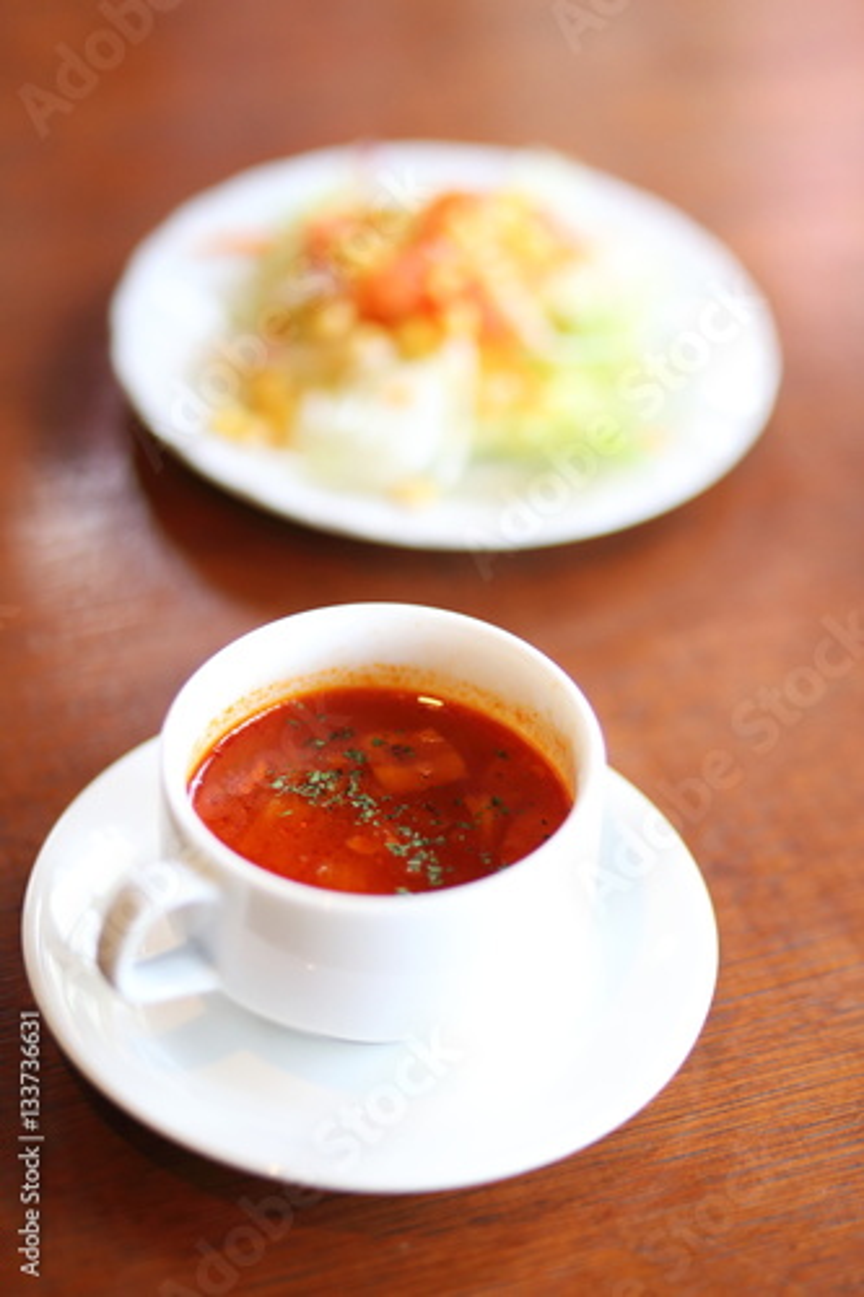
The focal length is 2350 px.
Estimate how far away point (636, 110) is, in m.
1.018
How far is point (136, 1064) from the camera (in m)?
0.518
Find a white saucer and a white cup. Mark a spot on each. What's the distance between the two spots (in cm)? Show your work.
White saucer: at (403, 1082), depth ≈ 52.4 cm
White cup: at (359, 932), depth ≈ 49.8 cm
Offset across the image ≈ 3.8 cm
Depth offset = 52.4 - 49.8 = 2.6 cm
Total distance = sqrt(offset across the image^2 + depth offset^2) = sqrt(3.8^2 + 2.6^2) = 4.6 cm
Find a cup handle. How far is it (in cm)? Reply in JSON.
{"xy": [141, 927], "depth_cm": 50.1}
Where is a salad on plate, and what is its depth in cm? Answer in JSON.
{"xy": [429, 338], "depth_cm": 79.5}
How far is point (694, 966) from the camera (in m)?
0.545
